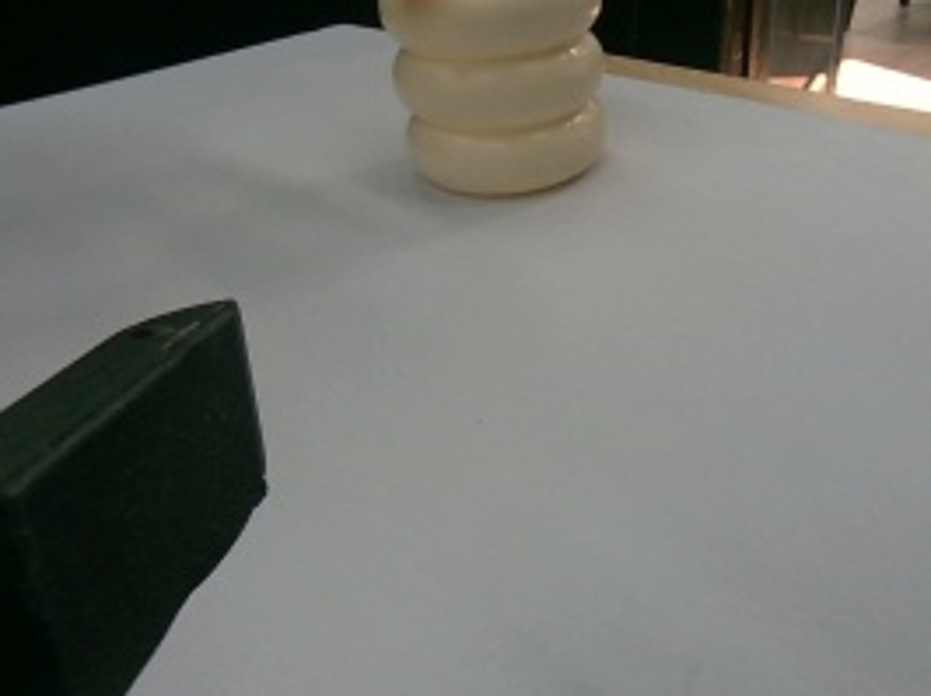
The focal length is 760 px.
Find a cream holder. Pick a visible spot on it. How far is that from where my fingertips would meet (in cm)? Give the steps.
Where the fingertips would meet: pixel (639, 383), depth ~ 11.2 cm
Cream holder: pixel (491, 15), depth ~ 32.0 cm
Ahead = object depth - fingertip depth = 32.0 - 11.2 = 20.8 cm
Right of the fingertips ~ -4.6 cm
Down from the fingertips ~ -14.3 cm
Distance = sqrt(ahead**2 + right**2 + down**2) = sqrt(20.8**2 + (-4.6)**2 + (-14.3)**2) = 25.7 cm
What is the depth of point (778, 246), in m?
0.316
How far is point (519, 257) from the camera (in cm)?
32.2
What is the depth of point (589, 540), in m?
0.195
